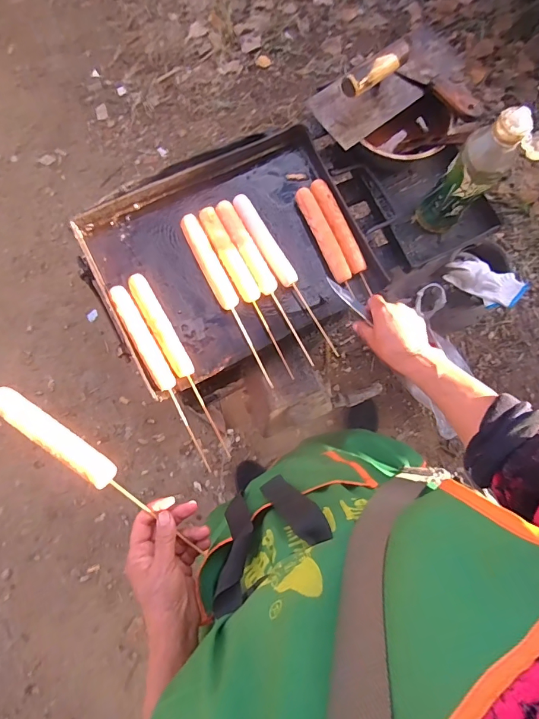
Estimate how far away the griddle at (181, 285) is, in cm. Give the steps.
Endpoints: (106, 311), (340, 193)
True size ≈ 41.3 cm
Size in the image = √((340 − 106)² + (311 − 193)²) = 262 px
Focal length ≈ 410 px
Depth = focal length × true size ÷ size in the image = 410 × 41.3 ÷ 262 = 64.6 cm
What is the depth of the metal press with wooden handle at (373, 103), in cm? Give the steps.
Endpoints: (333, 140), (412, 84)
True size ≈ 14.7 cm
Size in the image = √((412 − 333)² + (140 − 84)²) = 97 px
Depth = focal length × true size ÷ size in the image = 410 × 14.7 ÷ 97 = 62.1 cm
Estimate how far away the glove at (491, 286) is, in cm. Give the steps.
Endpoints: (446, 265), (523, 296)
True size ≈ 19.8 cm
Size in the image = √((523 − 446)² + (296 − 265)²) = 83 px
Depth = focal length × true size ÷ size in the image = 410 × 19.8 ÷ 83 = 97.8 cm
